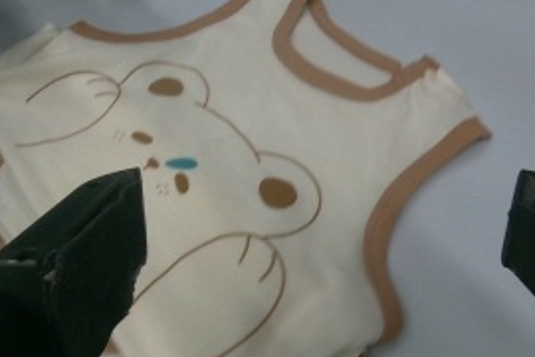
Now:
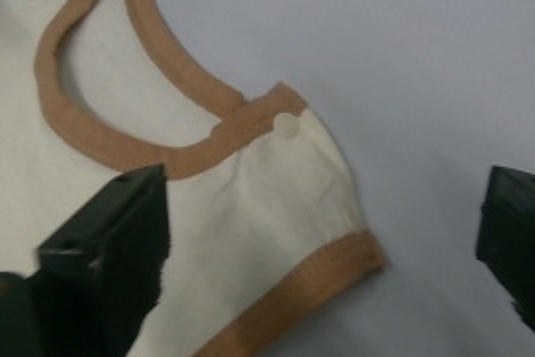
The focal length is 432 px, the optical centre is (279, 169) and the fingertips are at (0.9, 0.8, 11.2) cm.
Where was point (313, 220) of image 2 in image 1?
[451, 115]
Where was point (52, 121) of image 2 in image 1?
[295, 74]
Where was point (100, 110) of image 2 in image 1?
[321, 69]
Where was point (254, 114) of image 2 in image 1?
[411, 70]
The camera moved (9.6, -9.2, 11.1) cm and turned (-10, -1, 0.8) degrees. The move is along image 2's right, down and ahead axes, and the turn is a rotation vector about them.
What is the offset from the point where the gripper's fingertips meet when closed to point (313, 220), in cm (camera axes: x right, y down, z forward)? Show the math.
Same point in image 1: (451, 115)
Lens distortion: small
With the camera's turn undone = (451, 115) rotated by (10, 1, -0.8) degrees = (465, 33)
Disparity in y = 33 − 220 = -187 px
Pixels from centre = 33 − 169 = -136 px
Depth = (focal length × move down − pixels from centre × move ahead) ÷ disparity = (432 × (-9.2) − (-136) × 11.1) ÷ (-187) = (-3974.4 − (-1509.6)) ÷ (-187) = -2464.8 ÷ (-187) = 13.2 cm
Right of the camera = (x − centre x) × depth ÷ focal length = (313 − 279) × 13.2 ÷ 432 = 1.0 cm
Down from the camera = (y − centre y) × depth ÷ focal length = (220 − 169) × 13.2 ÷ 432 = 1.6 cm
From the fingertips = (right, down, depth) − fingertips = (1.0, 1.6, 13.2) − (0.9, 0.8, 11.2) = (0.1, 0.8, 2.0) cm
Between the fingers? no
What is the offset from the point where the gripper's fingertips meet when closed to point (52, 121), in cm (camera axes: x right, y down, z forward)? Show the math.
Same point in image 1: (295, 74)
Lens distortion: small
With the camera's turn undone = (295, 74) rotated by (10, 1, -0.8) degrees = (302, -9)
Disparity in x = 302 − 52 = 250 px
Pixels from centre = 302 − 279 = 23 px
Depth = (focal length × move right − pixels from centre × move ahead) ÷ disparity = (432 × 9.6 − 23 × 11.1) ÷ 250 = (4147.2 − 255.3) ÷ 250 = 3891.9 ÷ 250 = 15.6 cm
Right of the camera = (x − centre x) × depth ÷ focal length = (52 − 279) × 15.6 ÷ 432 = -8.2 cm
Down from the camera = (y − centre y) × depth ÷ focal length = (121 − 169) × 15.6 ÷ 432 = -1.7 cm
From the fingertips = (right, down, depth) − fingertips = (-8.2, -1.7, 15.6) − (0.9, 0.8, 11.2) = (-9.1, -2.5, 4.4) cm
Between the fingers? no
